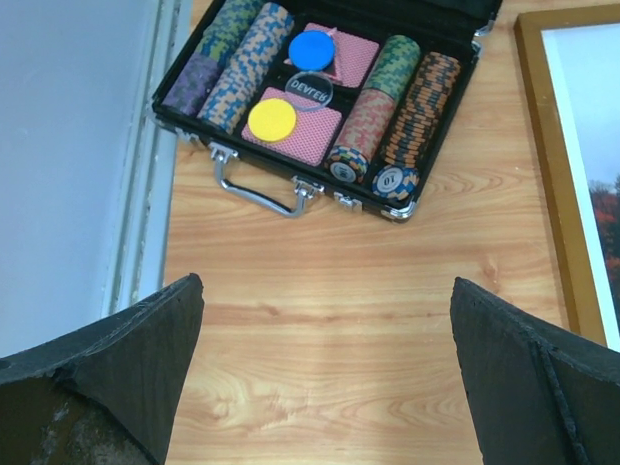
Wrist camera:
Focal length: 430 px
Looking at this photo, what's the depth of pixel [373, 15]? Around 46 cm.
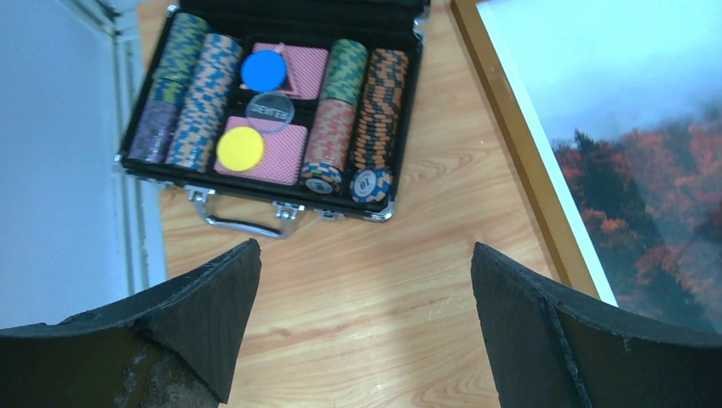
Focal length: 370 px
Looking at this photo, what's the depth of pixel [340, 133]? Around 36 cm.
